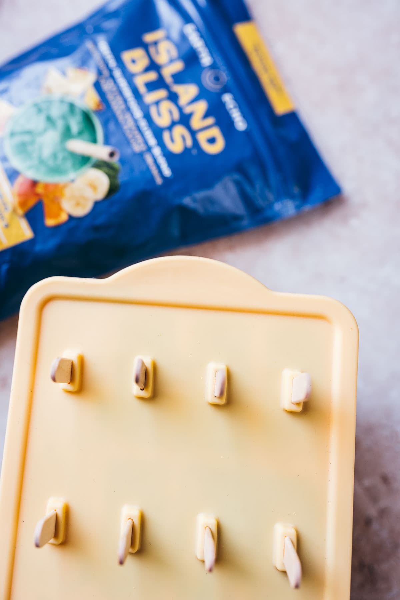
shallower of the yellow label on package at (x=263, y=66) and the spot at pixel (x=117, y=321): The spot at pixel (x=117, y=321)
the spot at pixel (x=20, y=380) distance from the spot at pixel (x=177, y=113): 15.1 centimetres
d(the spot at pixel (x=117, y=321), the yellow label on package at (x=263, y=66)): 16.7 centimetres
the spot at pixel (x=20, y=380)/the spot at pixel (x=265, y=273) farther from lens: The spot at pixel (x=265, y=273)
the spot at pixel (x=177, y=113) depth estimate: 29.9 centimetres
